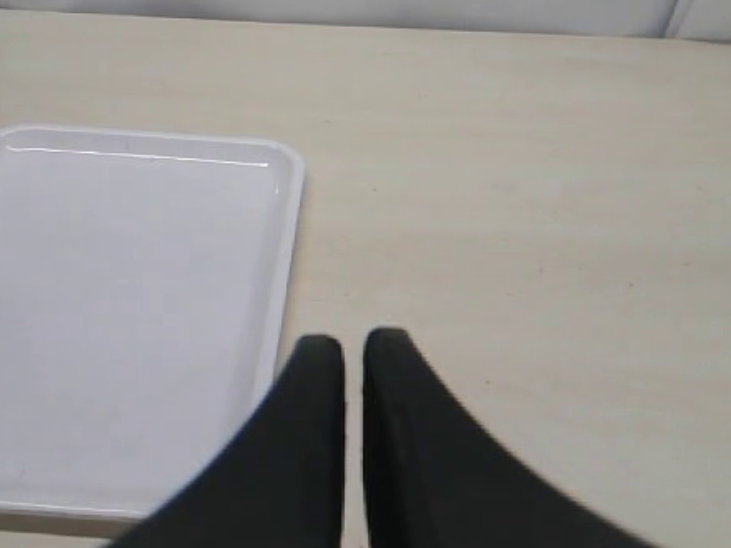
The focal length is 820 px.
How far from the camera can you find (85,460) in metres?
0.346

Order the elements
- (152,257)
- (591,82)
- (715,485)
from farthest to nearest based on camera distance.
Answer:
(591,82) → (152,257) → (715,485)

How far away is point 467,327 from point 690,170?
233 millimetres

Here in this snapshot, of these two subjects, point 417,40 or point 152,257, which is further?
point 417,40

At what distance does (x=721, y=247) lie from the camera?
0.498m

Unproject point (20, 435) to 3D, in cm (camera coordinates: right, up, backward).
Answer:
(-14.7, -6.8, -35.1)

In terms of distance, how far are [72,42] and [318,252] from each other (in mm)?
322

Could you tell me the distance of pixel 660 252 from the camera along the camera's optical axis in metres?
0.490

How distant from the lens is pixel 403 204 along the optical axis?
50.4 centimetres

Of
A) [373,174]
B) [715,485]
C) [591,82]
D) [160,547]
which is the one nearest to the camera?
[160,547]

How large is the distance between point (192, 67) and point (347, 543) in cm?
40.8

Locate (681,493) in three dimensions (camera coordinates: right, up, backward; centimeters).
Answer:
(13.2, -9.1, -36.6)

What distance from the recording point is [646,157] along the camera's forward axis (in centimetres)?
57.0

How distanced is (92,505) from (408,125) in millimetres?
346

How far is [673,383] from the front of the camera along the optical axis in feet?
1.354

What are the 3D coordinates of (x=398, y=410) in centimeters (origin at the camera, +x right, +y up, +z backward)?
(0.4, -1.5, -9.2)

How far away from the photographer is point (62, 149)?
0.517 metres

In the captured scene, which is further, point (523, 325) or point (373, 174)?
point (373, 174)

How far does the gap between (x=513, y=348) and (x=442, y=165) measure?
16.5 cm

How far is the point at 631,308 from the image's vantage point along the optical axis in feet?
1.477

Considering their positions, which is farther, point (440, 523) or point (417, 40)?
point (417, 40)

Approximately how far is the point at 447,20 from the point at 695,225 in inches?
11.49

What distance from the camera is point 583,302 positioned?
0.450 metres
